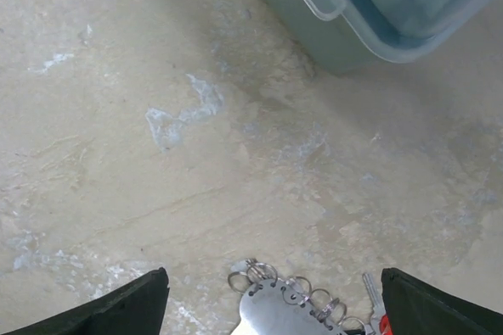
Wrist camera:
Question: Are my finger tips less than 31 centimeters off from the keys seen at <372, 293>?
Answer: Yep

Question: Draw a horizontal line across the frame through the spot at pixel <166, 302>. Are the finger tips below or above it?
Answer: Above

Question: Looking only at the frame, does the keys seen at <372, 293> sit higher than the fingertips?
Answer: Nope

